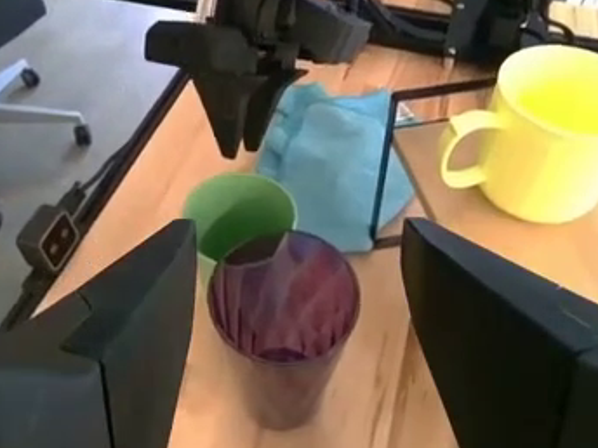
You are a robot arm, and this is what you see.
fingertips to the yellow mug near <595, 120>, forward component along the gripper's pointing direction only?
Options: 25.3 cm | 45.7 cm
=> 25.3 cm
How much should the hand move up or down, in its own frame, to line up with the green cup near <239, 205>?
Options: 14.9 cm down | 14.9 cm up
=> 14.9 cm down
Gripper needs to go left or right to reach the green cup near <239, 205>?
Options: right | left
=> left
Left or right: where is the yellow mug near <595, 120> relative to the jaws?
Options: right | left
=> right
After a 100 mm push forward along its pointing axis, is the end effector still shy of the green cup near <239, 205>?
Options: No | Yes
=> Yes
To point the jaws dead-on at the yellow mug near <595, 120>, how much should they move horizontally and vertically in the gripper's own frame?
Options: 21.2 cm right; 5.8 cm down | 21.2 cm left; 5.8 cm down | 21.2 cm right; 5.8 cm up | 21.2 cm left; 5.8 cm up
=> 21.2 cm right; 5.8 cm down
